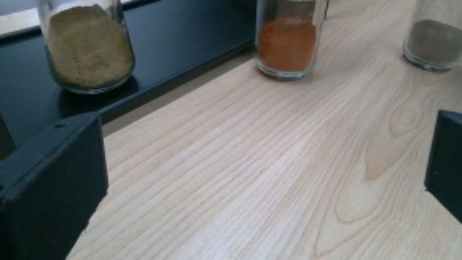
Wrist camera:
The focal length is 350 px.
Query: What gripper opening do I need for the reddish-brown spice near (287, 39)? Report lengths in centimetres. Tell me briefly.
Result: The width of the reddish-brown spice near (287, 39) is 5.0 centimetres.
